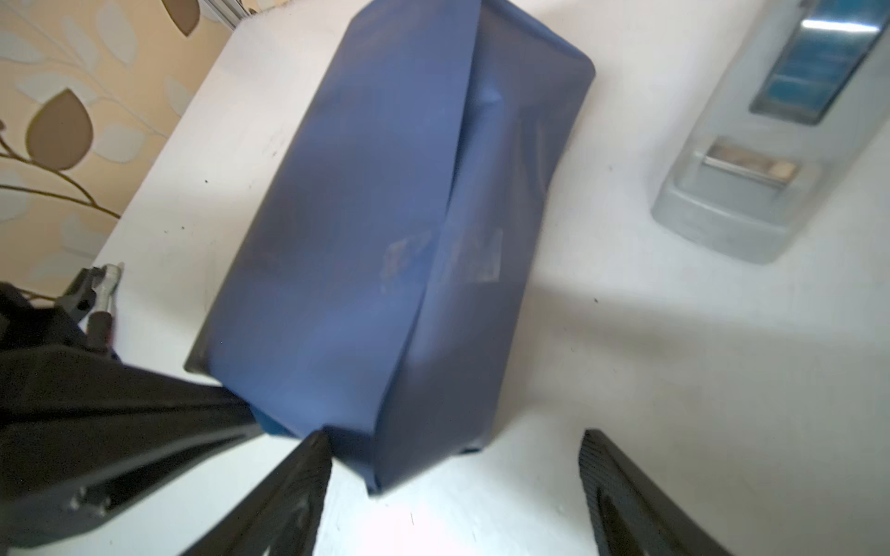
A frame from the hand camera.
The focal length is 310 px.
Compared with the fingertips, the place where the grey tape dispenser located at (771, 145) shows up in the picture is higher.
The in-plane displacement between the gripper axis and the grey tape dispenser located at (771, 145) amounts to 0.12 meters to the right and 0.08 meters up.
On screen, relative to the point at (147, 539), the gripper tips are higher.
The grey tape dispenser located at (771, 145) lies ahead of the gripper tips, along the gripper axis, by 0.06 meters.
